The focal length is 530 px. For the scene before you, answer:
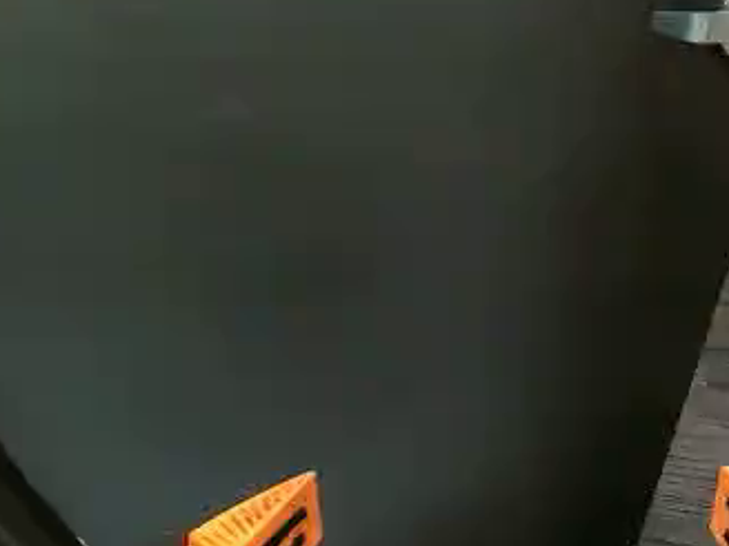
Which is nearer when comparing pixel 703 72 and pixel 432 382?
pixel 703 72

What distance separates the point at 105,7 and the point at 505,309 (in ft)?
1.479

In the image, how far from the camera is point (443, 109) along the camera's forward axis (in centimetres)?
53.0

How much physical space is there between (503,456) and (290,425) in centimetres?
32.4

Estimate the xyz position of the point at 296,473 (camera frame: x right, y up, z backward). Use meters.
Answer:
(-0.097, -0.285, -0.768)

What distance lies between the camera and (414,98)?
0.526 meters

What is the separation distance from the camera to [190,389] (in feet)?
2.226

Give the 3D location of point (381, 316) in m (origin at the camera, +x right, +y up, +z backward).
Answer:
(0.020, -0.051, -0.642)

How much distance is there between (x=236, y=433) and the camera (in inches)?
28.27

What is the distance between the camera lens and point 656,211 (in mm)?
587

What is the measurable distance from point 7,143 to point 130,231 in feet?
0.342

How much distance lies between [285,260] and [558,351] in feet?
1.199

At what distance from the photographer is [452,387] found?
0.703 m

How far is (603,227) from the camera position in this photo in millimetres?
596

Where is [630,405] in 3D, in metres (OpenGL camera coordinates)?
(0.409, -0.201, -0.747)

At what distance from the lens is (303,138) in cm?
54.2

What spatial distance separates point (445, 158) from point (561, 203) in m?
0.140

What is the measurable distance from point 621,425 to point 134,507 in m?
0.713

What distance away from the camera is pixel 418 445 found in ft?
2.478

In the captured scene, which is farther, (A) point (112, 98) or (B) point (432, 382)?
(B) point (432, 382)
